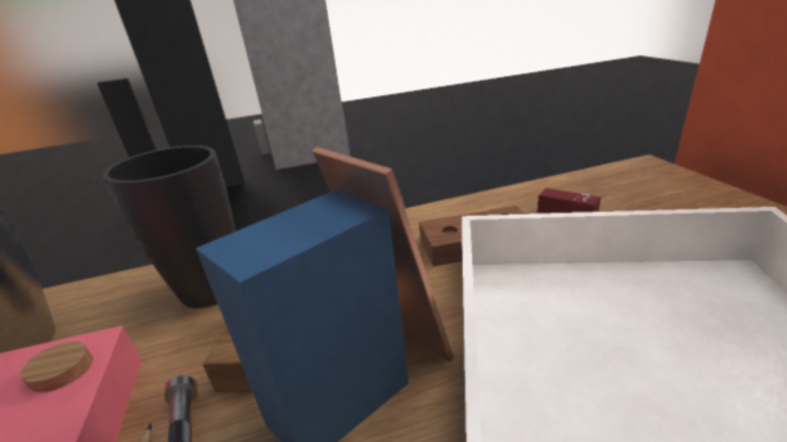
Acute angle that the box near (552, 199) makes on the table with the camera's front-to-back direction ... 50°
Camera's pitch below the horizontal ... 27°
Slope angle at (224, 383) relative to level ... 90°
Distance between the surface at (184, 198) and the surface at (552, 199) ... 32.8 cm
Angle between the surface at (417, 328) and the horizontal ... 76°
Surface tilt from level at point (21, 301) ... 83°
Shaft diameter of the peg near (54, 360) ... 3.4 cm
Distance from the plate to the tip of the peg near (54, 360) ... 0.9 cm
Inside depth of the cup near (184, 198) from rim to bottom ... 11.4 cm
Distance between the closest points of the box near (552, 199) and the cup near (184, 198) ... 29.0 cm
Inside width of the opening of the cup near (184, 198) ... 7.0 cm
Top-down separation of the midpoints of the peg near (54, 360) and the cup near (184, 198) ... 13.0 cm
